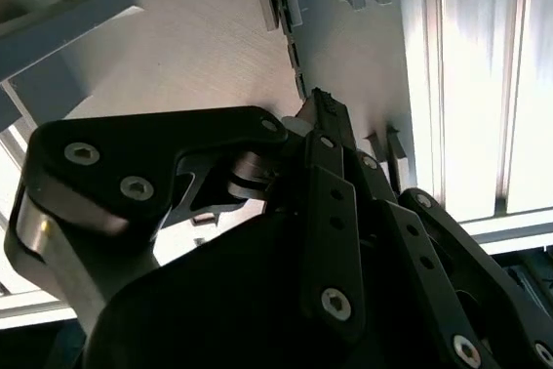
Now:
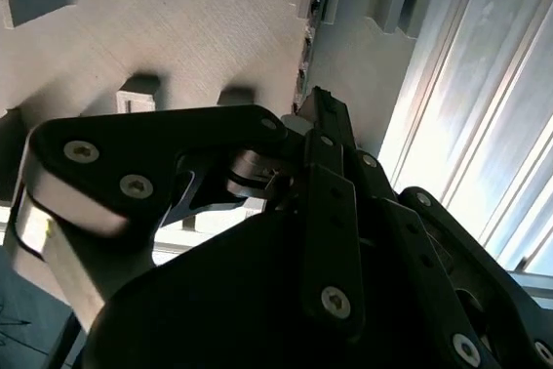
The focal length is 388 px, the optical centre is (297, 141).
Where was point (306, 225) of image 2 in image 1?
on the gripper
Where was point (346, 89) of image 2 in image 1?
[352, 73]
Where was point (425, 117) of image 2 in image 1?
[446, 71]
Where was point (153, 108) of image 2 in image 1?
hidden
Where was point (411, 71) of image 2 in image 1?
[410, 32]
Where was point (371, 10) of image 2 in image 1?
out of view
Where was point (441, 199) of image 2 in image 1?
[500, 146]
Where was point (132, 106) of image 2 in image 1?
hidden
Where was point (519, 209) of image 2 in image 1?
out of view
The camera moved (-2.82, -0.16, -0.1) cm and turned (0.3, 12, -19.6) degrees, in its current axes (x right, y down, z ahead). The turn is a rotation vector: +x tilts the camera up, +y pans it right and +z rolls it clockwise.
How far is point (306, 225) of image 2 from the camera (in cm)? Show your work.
In image 1: it moves with the camera, so can't triangulate
Estimated depth ~ 8.1 cm
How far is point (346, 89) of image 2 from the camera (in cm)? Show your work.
In image 1: (352, 73)
Lens distortion: small
With the camera's turn undone = (352, 73) rotated by (-0.3, -12, 19.6) degrees = (291, 84)
Shift in x = 291 - 346 = -55 px
Pixels from centre = 291 - 297 = -6 px
Depth = (focal length * move right - pixels from centre * move ahead) / shift = (388 * (-2.82) - (-6) * (-0.1)) / (-55) = (-1094.16 - 0.6) / (-55) = -1094.76 / (-55) = 19.9 cm
